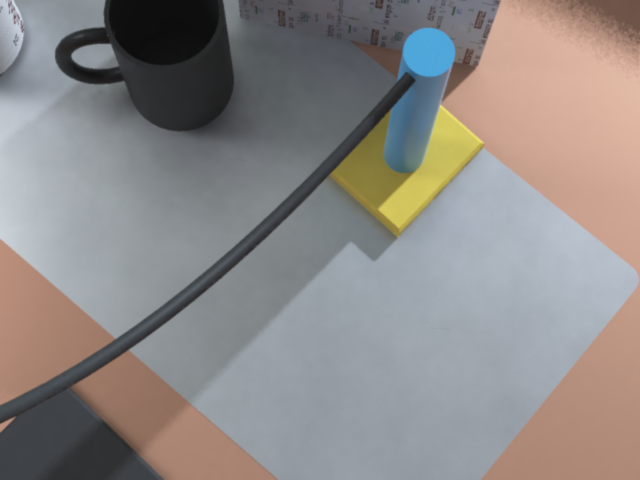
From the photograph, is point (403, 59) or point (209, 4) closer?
point (403, 59)

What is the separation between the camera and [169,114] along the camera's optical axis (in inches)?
34.27

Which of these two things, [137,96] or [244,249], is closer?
[244,249]

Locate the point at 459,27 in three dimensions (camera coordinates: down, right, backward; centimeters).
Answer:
(-13.2, 8.7, -85.9)

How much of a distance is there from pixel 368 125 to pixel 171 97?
0.168 m

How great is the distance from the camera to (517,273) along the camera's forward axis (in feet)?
2.902

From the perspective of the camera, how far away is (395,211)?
0.877 metres

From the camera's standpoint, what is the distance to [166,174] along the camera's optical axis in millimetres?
897

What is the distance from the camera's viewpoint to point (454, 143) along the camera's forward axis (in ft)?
2.914

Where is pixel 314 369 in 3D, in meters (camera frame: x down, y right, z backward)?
(0.081, -0.003, -0.869)

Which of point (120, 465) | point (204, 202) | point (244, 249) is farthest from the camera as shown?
point (204, 202)

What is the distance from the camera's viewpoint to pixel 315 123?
35.66 inches

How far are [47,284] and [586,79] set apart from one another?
0.376m

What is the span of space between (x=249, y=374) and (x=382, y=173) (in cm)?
15.3

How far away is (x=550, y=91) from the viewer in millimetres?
913

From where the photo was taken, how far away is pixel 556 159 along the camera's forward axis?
2.961 feet

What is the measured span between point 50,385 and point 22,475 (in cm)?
27.1
